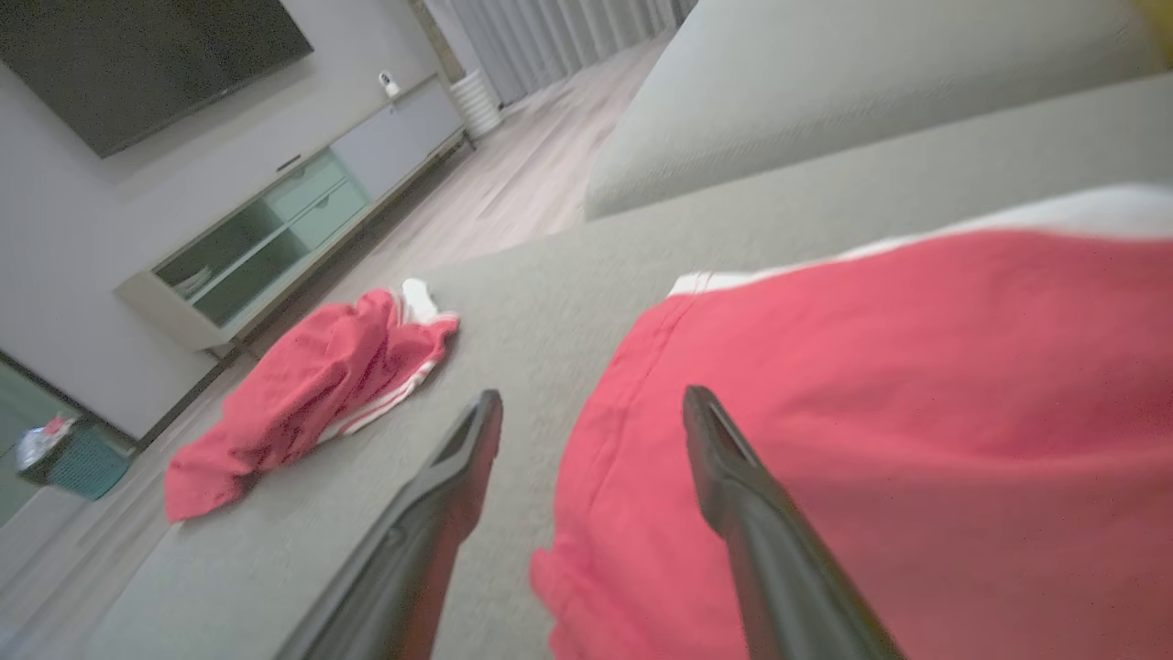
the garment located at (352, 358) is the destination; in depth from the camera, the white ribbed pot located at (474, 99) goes closer
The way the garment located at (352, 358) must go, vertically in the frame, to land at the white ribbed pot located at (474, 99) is up.
